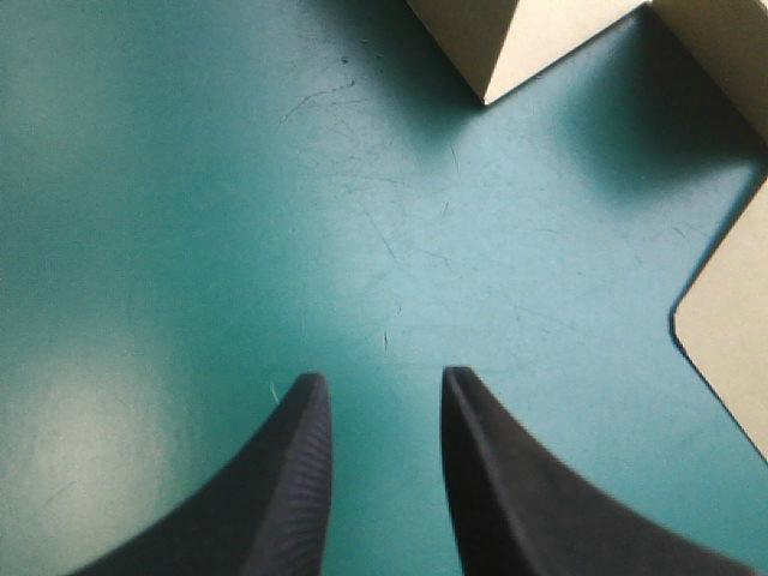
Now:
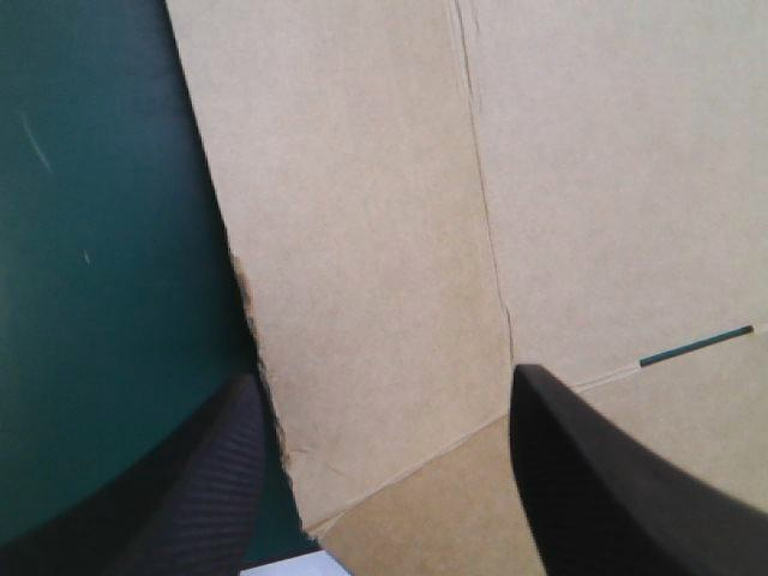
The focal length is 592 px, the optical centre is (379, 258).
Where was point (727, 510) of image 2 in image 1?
on the gripper
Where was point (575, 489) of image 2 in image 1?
on the gripper
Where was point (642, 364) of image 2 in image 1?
out of view
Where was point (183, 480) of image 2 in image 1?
on the gripper
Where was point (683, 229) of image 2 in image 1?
out of view
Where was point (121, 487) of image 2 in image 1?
on the gripper
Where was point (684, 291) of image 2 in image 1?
out of view
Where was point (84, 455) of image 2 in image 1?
out of view
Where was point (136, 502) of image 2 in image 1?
on the gripper
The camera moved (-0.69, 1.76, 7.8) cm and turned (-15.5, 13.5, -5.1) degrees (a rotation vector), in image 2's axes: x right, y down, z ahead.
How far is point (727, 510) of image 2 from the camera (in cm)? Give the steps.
Same point in image 1: it moves with the camera, so can't triangulate
Estimated depth ≈ 6.8 cm
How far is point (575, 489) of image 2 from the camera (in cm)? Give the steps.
Same point in image 1: it moves with the camera, so can't triangulate
Estimated depth ≈ 8.5 cm
